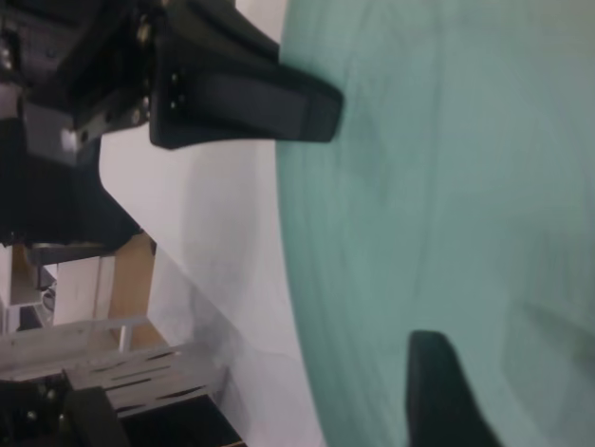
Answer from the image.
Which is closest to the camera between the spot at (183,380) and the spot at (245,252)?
The spot at (245,252).
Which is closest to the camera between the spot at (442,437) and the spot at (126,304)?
The spot at (442,437).
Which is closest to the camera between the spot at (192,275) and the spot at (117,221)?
The spot at (192,275).
